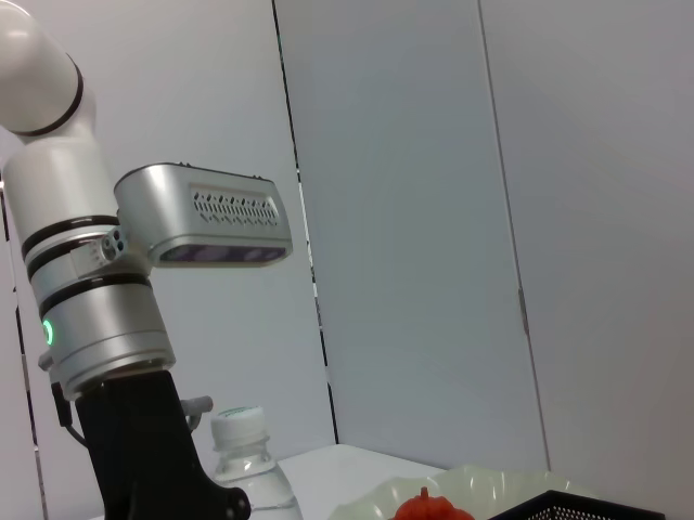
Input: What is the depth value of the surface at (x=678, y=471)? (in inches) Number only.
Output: 21.6
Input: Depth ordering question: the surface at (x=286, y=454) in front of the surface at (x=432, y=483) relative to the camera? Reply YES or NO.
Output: NO
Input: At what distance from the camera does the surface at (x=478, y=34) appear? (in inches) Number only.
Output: 26.7
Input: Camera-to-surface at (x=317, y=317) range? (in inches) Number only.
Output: 39.5
